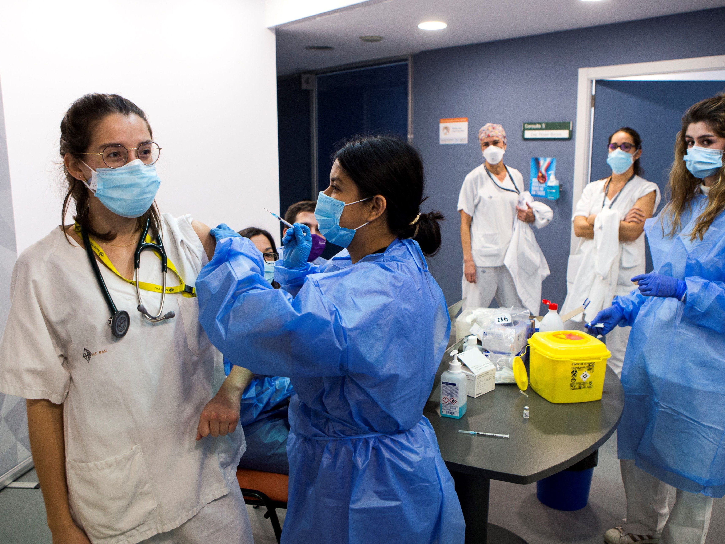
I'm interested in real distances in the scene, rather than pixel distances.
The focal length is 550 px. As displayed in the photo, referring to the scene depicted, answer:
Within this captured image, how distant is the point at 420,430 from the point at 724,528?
6.14 feet

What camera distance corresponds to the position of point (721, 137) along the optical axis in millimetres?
1812

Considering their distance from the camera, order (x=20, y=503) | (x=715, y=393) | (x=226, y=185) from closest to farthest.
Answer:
1. (x=715, y=393)
2. (x=20, y=503)
3. (x=226, y=185)

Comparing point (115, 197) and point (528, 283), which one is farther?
point (528, 283)

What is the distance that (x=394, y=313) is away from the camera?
1093 millimetres

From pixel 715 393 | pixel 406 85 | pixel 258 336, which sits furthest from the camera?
pixel 406 85

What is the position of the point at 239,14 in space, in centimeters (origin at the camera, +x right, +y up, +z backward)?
(-82, 172, -373)

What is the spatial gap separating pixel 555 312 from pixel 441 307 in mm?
1040

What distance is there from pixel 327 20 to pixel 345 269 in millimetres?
3202

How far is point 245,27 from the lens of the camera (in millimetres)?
3779

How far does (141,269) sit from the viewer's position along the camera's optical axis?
3.90 feet

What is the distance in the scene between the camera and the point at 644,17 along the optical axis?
12.4 feet

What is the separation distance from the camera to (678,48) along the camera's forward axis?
3.71m

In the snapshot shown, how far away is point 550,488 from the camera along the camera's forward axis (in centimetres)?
242

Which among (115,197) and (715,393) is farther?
(715,393)

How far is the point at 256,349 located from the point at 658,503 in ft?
6.11

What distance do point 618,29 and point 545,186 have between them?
4.03 ft

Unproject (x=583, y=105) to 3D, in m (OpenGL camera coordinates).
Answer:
(1.68, 1.27, -4.17)

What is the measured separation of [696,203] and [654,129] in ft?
8.39

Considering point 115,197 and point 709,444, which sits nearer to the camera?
point 115,197

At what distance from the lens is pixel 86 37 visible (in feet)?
9.72

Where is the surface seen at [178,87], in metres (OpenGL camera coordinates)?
(-1.13, 1.13, -3.44)

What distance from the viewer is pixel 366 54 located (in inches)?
205
